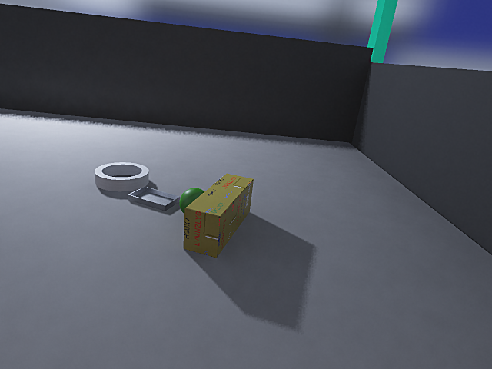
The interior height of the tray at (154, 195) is 0.9 cm.
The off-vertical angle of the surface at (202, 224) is 0°.
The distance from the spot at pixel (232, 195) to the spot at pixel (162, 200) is 16.9 cm.
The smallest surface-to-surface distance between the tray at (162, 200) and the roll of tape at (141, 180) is 1.6 cm.
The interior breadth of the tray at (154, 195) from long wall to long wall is 4.4 cm.
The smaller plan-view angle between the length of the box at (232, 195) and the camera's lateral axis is 73°.
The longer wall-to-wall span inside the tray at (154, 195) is 7.6 cm.
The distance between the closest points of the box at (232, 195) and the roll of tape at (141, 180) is 16.9 cm.
